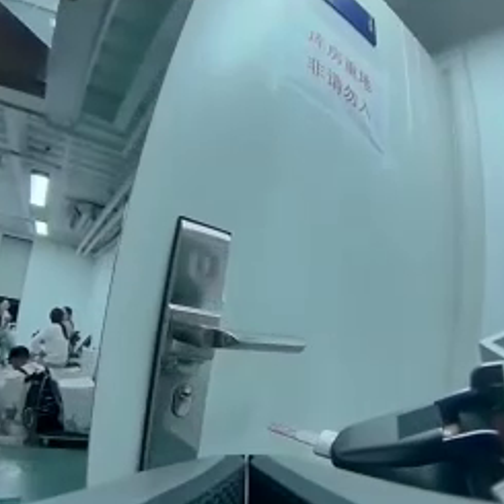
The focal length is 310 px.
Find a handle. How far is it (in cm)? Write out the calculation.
Position in the image: (200, 330)
Edges: (169, 319), (281, 353)
Apparent size = √((281 − 169)² + (353 − 319)²) = 117 px
Physical size ≈ 13.3 cm
Distance from the camera = focal length × physical size ÷ apparent size = 310 × 13.3 ÷ 117 = 35.2 cm
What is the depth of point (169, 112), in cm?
33.9
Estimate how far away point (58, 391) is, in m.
2.248
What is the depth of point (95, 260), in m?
3.919
